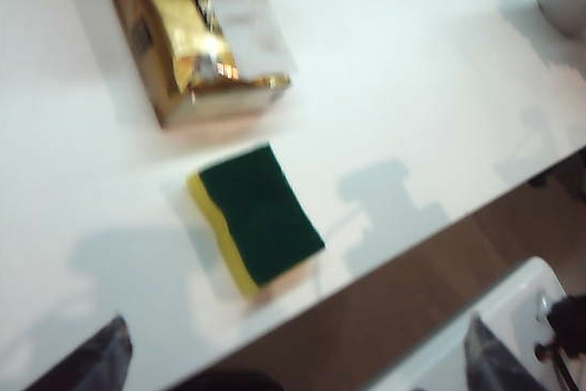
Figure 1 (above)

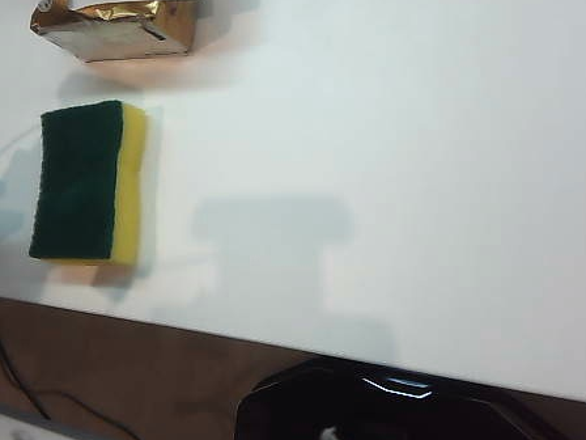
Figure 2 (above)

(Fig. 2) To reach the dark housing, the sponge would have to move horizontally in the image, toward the right.
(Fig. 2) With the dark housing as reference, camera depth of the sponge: closer.
